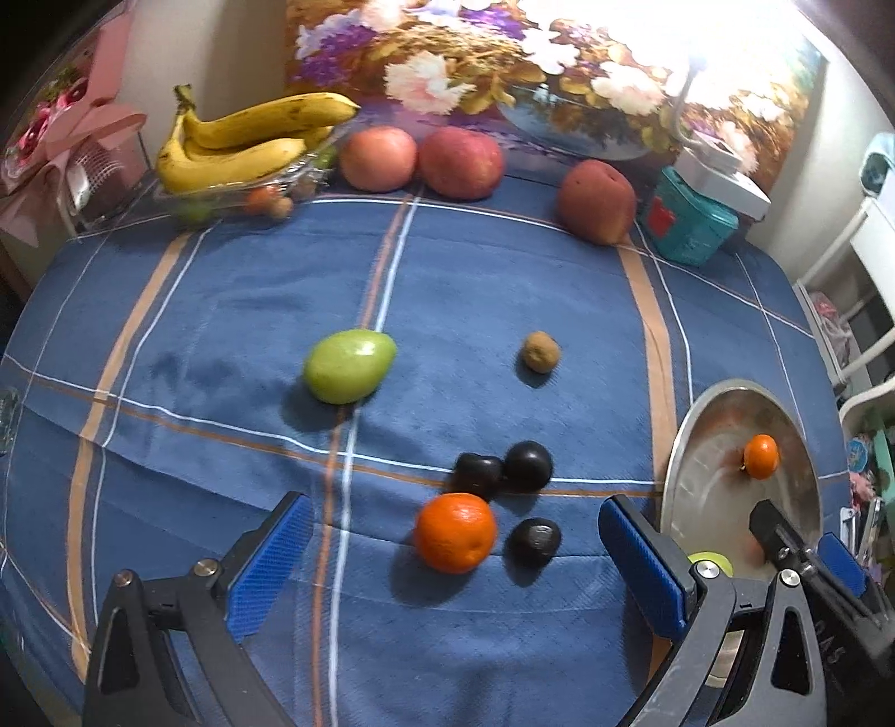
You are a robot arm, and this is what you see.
(1) Is the green mango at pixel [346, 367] more than 2.2 cm wide? (Y/N)
Solution: Y
(2) Moving the orange at pixel [455, 533] toward the green mango: up or down, as seen in the picture?
Solution: up
